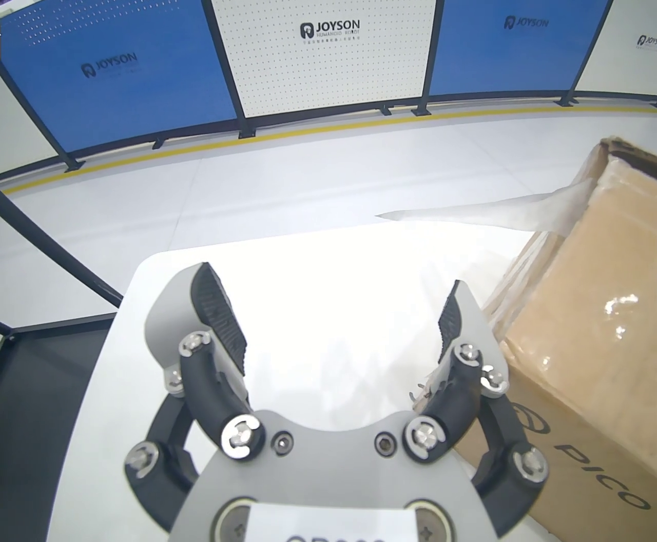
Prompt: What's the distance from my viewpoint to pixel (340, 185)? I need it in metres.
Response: approx. 1.489 metres

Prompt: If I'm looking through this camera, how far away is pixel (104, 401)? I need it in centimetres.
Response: approx. 23.7 centimetres

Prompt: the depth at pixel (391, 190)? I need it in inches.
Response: approx. 56.3 inches

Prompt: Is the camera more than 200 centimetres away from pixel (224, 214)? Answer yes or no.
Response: no

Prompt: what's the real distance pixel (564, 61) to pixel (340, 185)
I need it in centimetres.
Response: approx. 231.4 centimetres

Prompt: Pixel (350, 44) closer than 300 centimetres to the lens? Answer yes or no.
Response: yes

